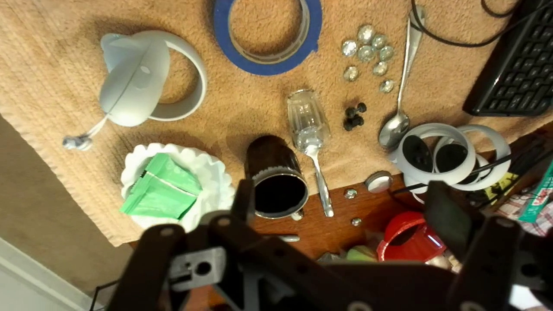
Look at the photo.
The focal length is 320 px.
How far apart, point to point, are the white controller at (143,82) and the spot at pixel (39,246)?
1.72 m.

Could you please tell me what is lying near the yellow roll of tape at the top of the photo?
The tape roll is actually blue.

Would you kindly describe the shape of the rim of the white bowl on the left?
The rim is roughly round with a scalloped, wavy edge.

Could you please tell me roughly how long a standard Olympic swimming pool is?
An Olympic swimming pool is 50 metres long.

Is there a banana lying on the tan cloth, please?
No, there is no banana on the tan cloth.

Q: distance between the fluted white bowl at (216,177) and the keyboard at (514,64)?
0.39 m.

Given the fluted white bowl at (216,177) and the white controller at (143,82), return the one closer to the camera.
The white controller.

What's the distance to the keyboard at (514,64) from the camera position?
0.39 m.

